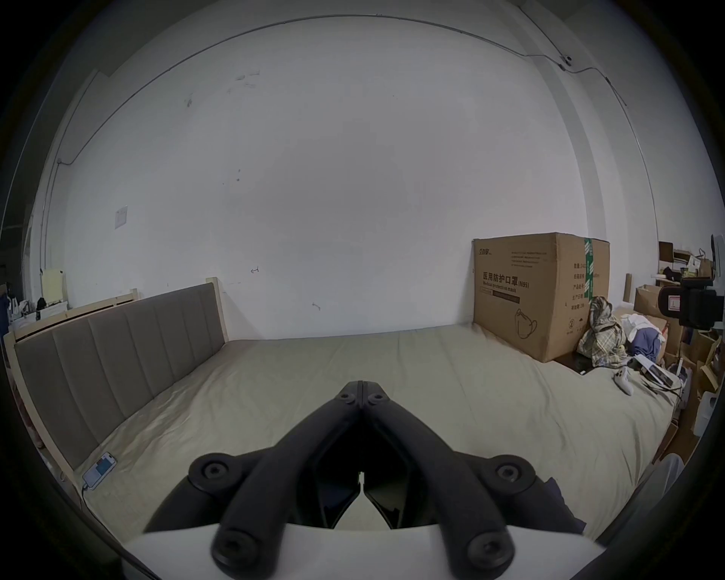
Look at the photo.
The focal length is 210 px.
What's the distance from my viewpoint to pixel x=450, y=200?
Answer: 1.097 meters
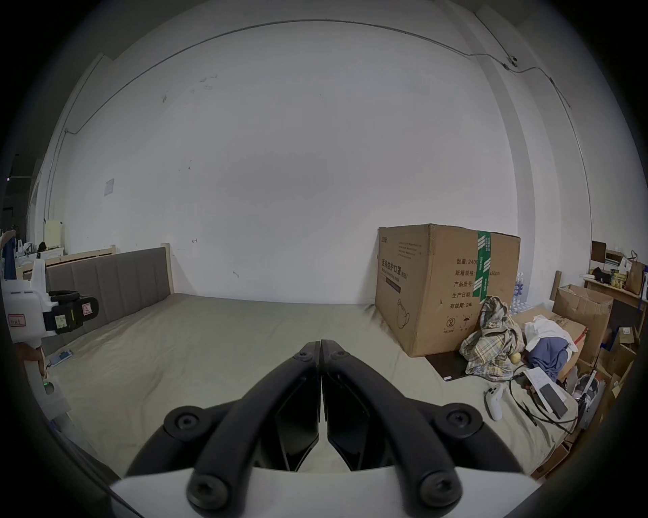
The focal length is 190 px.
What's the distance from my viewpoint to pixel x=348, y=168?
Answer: 1.113 meters
